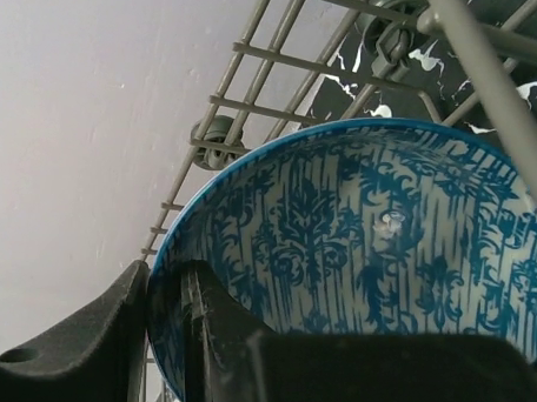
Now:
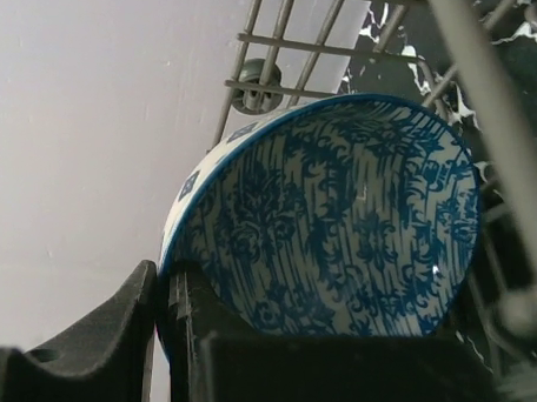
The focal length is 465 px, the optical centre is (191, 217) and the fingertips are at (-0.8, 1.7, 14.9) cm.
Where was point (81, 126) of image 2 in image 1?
[17, 144]
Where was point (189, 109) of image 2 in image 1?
[141, 137]
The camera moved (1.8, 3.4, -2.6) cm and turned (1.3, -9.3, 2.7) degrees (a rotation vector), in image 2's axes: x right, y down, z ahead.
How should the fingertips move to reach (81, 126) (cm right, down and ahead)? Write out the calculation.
Match in image 1: (17, 144)
Lens distortion: small
Without the rotation = (17, 144) rotated by (-1.3, 9.3, -2.7) degrees = (96, 164)
Disparity in y = 164 - 126 = 38 px
Pixels from centre = 164 - 217 = -53 px
Depth = (focal length * move down - pixels from centre * move ahead) / disparity = (465 * 3.4 - (-53) * (-2.6)) / 38 = (1581 - 137.8) / 38 = 1443.2 / 38 = 38.0 cm
Right of the camera = (x - centre x) * depth / focal length = (81 - 191) * 38.0 / 465 = -9.0 cm
Down from the camera = (y - centre y) * depth / focal length = (126 - 217) * 38.0 / 465 = -7.4 cm
Offset = (right, down, depth) - fingertips = (-9.0, -7.4, 38.0) - (-0.8, 1.7, 14.9) = (-8.2, -9.1, 23.1) cm
Would the fingertips close on that exact spot? no
